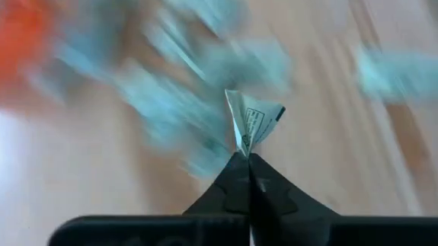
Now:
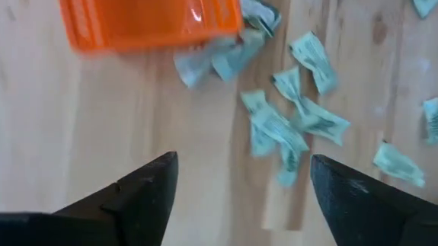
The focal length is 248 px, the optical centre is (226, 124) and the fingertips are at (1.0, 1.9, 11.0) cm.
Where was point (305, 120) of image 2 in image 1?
[205, 77]
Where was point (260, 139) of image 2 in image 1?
[158, 128]
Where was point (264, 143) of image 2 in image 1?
[162, 130]
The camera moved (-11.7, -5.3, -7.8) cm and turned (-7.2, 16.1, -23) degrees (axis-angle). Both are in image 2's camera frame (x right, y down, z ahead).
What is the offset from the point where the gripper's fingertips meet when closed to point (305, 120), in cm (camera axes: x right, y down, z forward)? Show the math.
In image 1: (205, 77)
Lens distortion: small
Without the rotation = (205, 77) rotated by (7.2, -16.1, 23) degrees = (160, 21)
Shift in x = 160 - 305 = -145 px
Pixels from centre = 160 - 226 = -66 px
Depth = (focal length * move right - pixels from centre * move ahead) / shift = (248 * (-11.7) - (-66) * (-7.8)) / (-145) = (-2901.6 - 514.8) / (-145) = -3416.4 / (-145) = 23.6 cm
Right of the camera = (x - centre x) * depth / focal length = (305 - 226) * 23.6 / 248 = 7.5 cm
Down from the camera = (y - centre y) * depth / focal length = (120 - 124) * 23.6 / 248 = -0.4 cm
From the fingertips = (right, down, depth) - fingertips = (7.5, -0.4, 23.6) - (1.0, 1.9, 11.0) = (6.5, -2.3, 12.6) cm
Between the fingers? no
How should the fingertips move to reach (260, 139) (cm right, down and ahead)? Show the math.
In image 1: (158, 128)
Lens distortion: small
Without the rotation = (158, 128) rotated by (7.2, -16.1, 23) degrees = (86, 50)
Shift in x = 86 - 260 = -174 px
Pixels from centre = 86 - 226 = -140 px
Depth = (focal length * move right - pixels from centre * move ahead) / shift = (248 * (-11.7) - (-140) * (-7.8)) / (-174) = (-2901.6 - 1092) / (-174) = -3993.6 / (-174) = 23.0 cm
Right of the camera = (x - centre x) * depth / focal length = (260 - 226) * 23.0 / 248 = 3.2 cm
Down from the camera = (y - centre y) * depth / focal length = (139 - 124) * 23.0 / 248 = 1.4 cm
From the fingertips = (right, down, depth) - fingertips = (3.2, 1.4, 23.0) - (1.0, 1.9, 11.0) = (2.2, -0.5, 12.0) cm
Between the fingers? no
